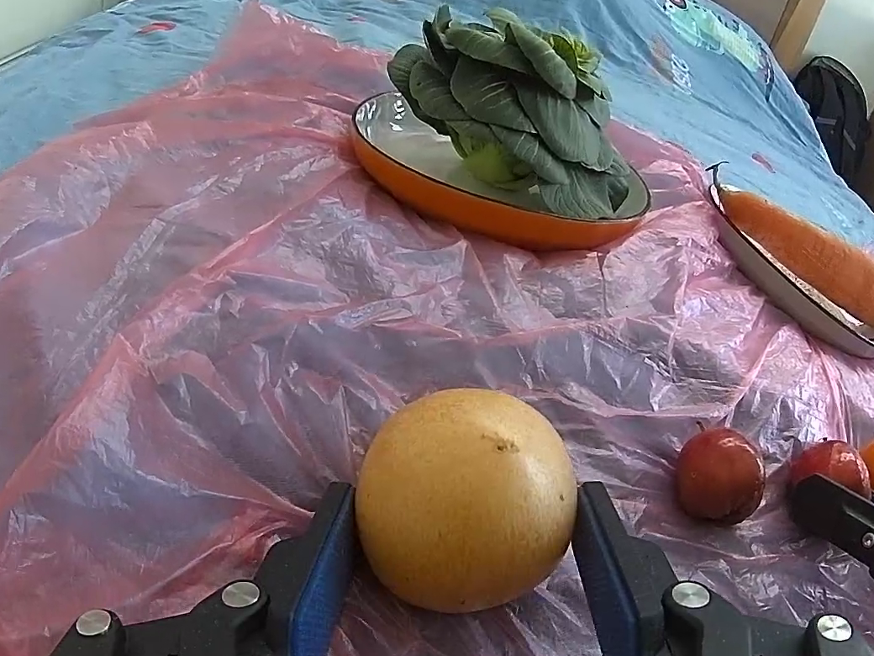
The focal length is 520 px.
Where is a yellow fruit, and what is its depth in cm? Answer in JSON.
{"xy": [465, 487], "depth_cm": 9.6}
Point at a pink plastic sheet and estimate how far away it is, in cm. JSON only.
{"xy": [115, 381], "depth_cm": 10.9}
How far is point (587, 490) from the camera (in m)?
0.108
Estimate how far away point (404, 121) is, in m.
0.270
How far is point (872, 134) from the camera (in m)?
1.313
